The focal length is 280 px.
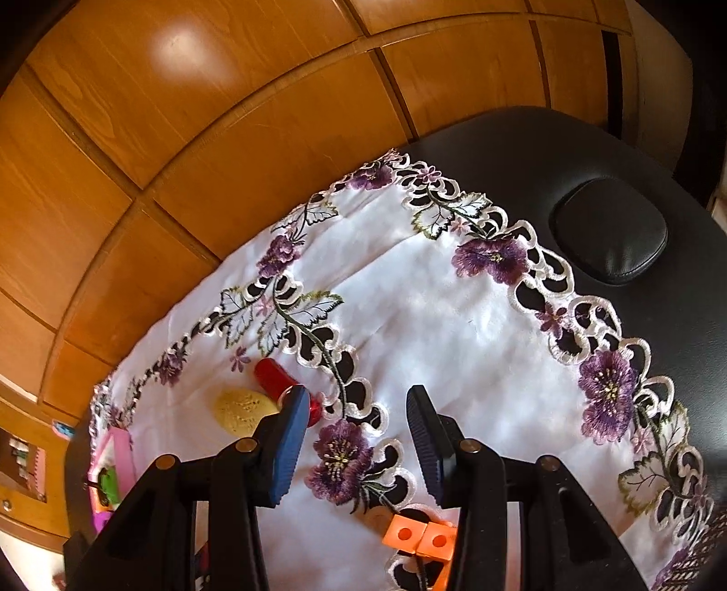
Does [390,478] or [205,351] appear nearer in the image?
[390,478]

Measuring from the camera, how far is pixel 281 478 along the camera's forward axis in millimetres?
70

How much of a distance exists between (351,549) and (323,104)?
47.7 cm

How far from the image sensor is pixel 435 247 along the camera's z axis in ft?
0.75

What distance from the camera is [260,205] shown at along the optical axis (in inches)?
15.01

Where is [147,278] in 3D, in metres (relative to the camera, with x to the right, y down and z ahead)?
(-0.357, -0.066, 0.375)

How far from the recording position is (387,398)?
18.5cm

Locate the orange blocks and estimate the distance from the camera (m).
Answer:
[420,541], 0.110 m

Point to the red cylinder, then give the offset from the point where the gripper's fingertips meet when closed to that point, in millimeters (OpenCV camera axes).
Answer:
[275,378], offset (-66, 12, 83)

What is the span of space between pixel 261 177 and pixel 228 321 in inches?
8.38

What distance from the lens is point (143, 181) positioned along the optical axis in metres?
0.27

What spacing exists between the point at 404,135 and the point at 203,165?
0.30 m

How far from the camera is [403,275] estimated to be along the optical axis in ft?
0.75

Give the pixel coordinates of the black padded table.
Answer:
(591, 150)

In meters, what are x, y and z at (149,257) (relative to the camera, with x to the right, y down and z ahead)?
(-0.336, -0.097, 0.351)

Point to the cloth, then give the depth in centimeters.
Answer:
(455,328), 18.8 centimeters

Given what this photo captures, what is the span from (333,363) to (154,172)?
1.167 ft

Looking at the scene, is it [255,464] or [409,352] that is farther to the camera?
[409,352]

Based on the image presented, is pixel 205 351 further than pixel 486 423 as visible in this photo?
Yes

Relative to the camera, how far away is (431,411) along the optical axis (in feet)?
0.32

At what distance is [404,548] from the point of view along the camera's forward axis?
11.0cm
